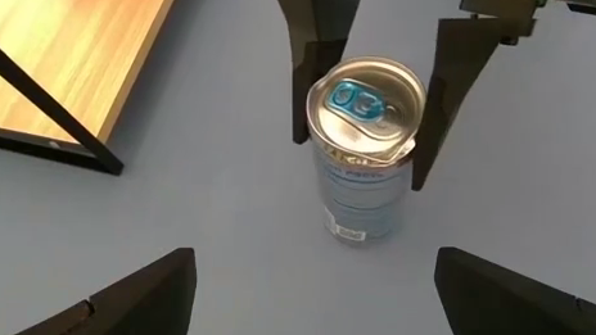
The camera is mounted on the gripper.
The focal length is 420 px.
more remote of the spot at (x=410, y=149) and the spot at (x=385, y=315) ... the spot at (x=385, y=315)
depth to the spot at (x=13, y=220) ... 31 cm
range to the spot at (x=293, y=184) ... 31 cm
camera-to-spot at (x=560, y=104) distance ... 33 cm
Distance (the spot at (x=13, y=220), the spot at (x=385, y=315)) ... 29 cm
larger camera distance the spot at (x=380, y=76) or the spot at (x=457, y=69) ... the spot at (x=380, y=76)
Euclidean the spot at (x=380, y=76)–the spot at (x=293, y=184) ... 14 cm
